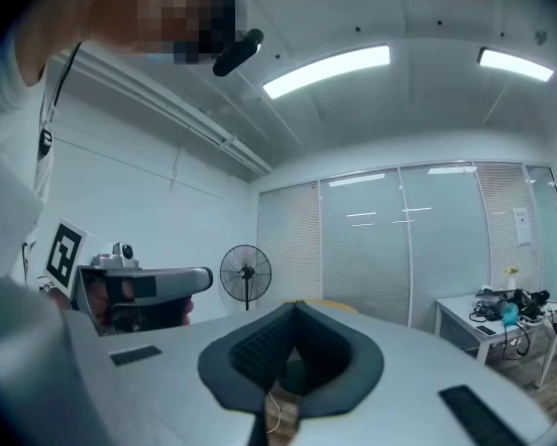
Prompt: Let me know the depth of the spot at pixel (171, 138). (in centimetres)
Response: 169.1 centimetres

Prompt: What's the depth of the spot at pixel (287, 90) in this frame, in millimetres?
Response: 1246 millimetres

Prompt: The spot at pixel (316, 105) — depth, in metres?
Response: 2.055 metres

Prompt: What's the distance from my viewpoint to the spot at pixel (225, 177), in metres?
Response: 2.404 metres

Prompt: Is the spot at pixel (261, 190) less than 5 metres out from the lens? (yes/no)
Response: yes

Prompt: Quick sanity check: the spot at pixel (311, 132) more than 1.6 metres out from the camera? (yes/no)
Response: yes

